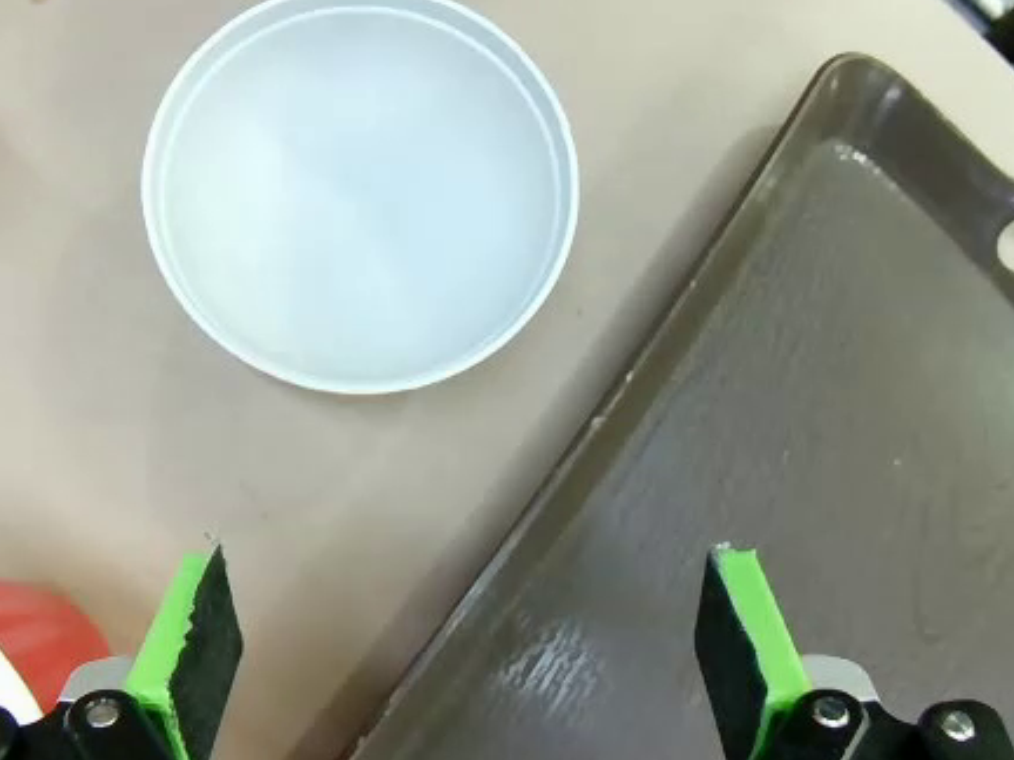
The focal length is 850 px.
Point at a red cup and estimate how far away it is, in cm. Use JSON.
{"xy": [48, 636], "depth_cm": 17.9}
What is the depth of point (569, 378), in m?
0.261
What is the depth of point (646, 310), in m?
0.268
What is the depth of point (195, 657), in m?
0.111
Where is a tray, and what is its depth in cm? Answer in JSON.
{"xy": [860, 402], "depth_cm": 27.0}
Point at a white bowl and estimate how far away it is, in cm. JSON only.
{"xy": [360, 160], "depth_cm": 26.2}
